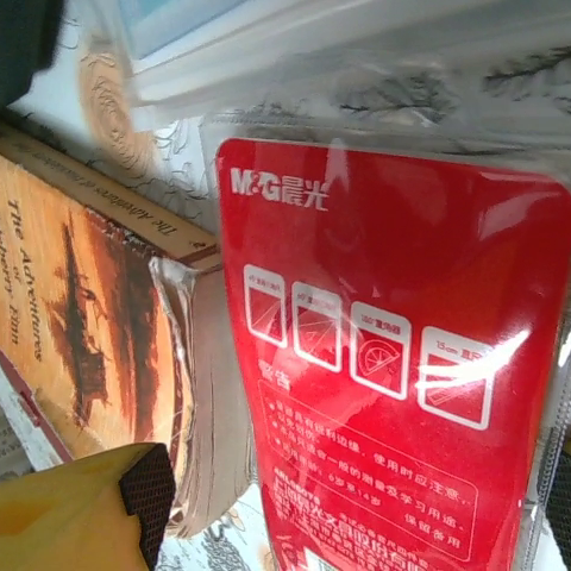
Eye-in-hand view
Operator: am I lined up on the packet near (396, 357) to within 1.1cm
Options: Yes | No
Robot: No
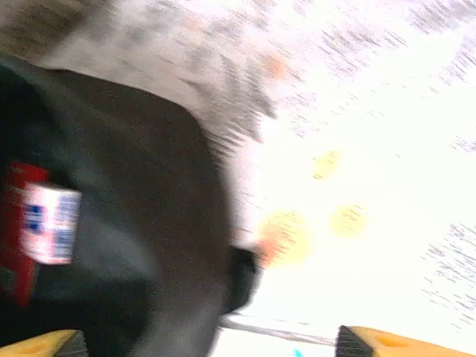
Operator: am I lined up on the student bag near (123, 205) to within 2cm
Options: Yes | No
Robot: No
